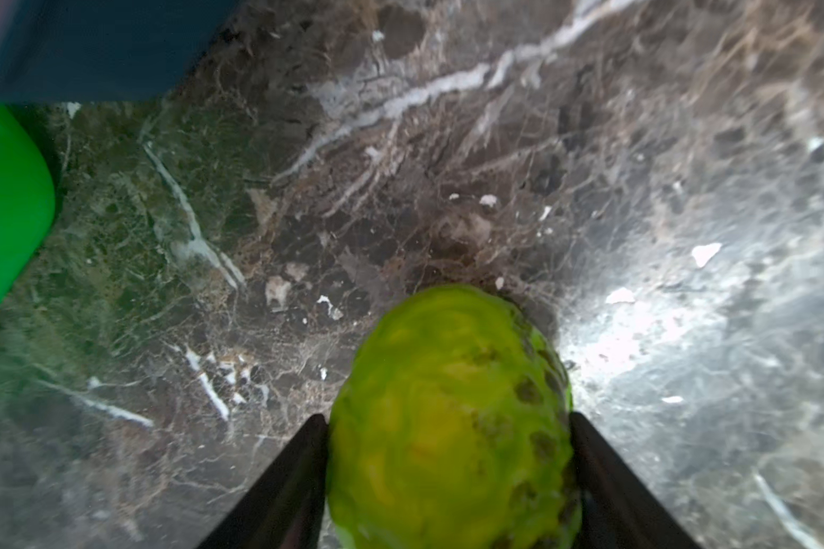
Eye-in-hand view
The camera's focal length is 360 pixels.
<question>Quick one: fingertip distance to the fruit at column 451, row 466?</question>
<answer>27 mm</answer>
